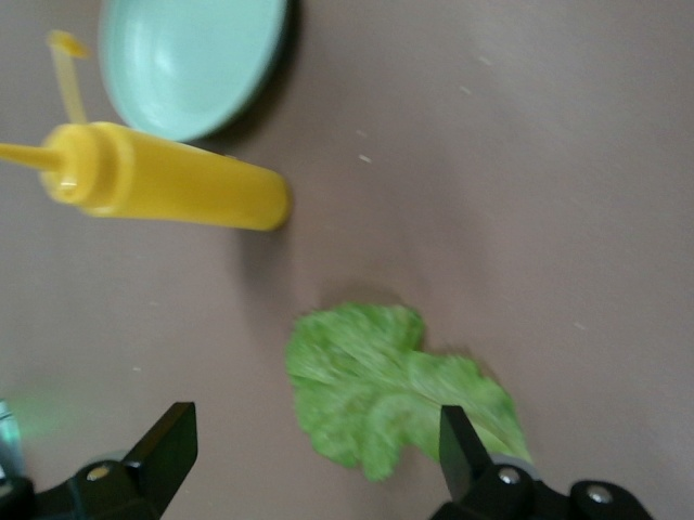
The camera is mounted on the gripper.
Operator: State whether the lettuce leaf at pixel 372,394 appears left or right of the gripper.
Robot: Right.
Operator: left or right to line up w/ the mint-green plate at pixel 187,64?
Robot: Left.
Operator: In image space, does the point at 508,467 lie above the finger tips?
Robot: No.
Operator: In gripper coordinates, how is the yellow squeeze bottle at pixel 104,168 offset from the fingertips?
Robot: Left 4.0 inches, then up 3.9 inches, then forward 1.6 inches.
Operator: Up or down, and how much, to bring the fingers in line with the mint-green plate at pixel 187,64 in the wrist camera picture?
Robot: Up 8.1 inches.
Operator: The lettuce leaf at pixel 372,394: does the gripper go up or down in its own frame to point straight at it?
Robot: Down.
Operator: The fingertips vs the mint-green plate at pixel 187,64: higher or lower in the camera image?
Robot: Lower.
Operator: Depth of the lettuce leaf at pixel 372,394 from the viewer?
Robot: 10.9 inches.
